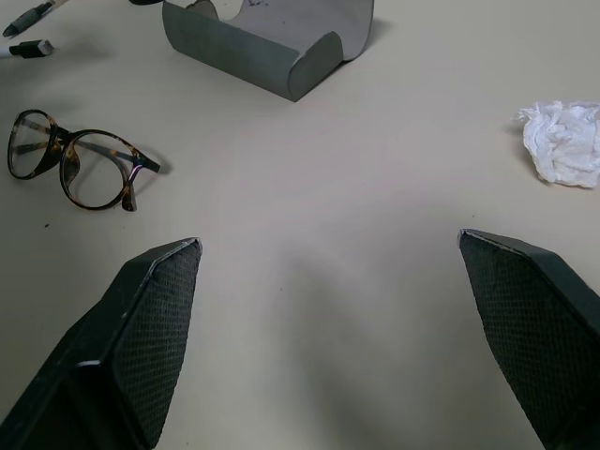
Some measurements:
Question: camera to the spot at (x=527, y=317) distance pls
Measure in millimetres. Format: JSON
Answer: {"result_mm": 71}

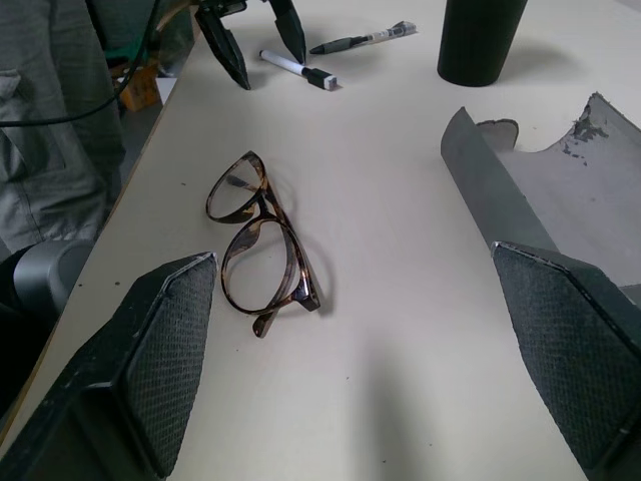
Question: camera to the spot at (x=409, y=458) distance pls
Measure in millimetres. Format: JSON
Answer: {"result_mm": 152}

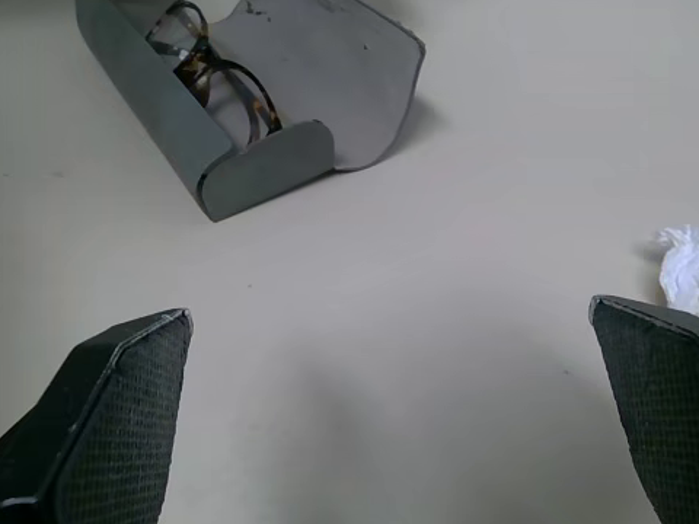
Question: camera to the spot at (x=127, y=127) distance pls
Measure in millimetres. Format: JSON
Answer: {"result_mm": 270}

